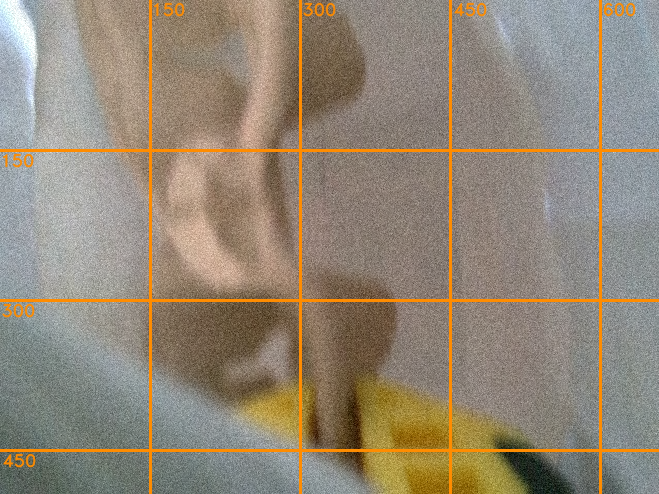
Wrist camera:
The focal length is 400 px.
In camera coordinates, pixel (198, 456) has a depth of 6.1 centimeters.
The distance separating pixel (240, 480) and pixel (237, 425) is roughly 1.2 centimeters.
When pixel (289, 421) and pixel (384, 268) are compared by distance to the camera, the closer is pixel (289, 421).
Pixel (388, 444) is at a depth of 6.4 centimeters.
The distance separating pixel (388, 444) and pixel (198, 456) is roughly 3.0 centimeters.
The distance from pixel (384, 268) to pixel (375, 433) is 19.4 centimeters.
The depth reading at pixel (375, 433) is 6.6 centimeters.
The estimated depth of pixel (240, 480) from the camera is 6.0 centimeters.
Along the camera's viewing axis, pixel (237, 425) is 7.1 centimeters out.
